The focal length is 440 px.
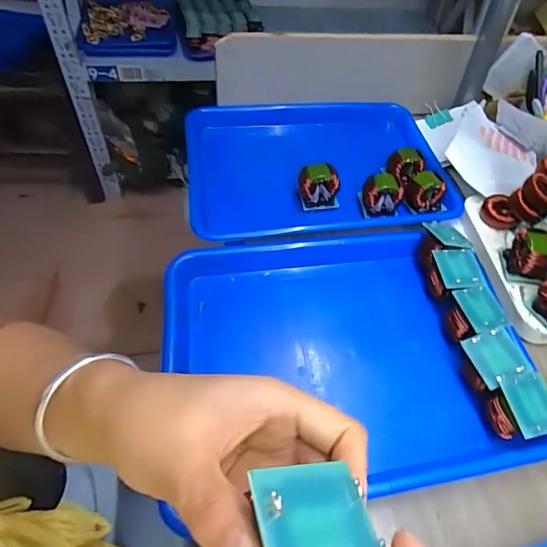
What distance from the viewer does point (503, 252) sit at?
47.5 cm

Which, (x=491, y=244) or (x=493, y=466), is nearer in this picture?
(x=493, y=466)

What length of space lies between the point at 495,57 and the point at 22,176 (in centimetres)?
163.3

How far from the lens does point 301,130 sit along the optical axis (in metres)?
0.658

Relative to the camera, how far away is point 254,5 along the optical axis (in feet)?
4.611

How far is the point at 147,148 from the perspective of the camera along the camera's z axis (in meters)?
1.554

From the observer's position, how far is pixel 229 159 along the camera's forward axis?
67.3cm

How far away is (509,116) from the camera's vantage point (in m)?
0.597

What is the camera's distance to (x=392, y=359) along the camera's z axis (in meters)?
0.433

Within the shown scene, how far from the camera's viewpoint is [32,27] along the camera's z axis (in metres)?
1.427

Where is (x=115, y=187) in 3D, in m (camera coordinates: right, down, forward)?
(-0.527, -0.301, 1.553)

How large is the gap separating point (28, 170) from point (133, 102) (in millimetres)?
476

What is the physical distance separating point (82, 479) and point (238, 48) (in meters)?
0.533

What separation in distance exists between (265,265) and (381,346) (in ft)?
0.488

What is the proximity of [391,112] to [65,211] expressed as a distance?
1.349 meters

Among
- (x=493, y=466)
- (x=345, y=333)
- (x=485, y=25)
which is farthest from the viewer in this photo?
(x=485, y=25)

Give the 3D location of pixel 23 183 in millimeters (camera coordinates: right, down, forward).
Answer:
(-886, -336, 1683)

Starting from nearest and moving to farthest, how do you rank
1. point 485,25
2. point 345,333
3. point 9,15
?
point 345,333
point 485,25
point 9,15

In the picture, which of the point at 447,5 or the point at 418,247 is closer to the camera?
the point at 418,247

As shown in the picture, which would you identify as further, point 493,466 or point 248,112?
point 248,112

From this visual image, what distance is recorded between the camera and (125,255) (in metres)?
1.595

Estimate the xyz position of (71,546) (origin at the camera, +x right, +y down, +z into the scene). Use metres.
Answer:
(-0.156, 0.212, 0.396)

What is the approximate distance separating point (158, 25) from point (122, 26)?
0.099 meters
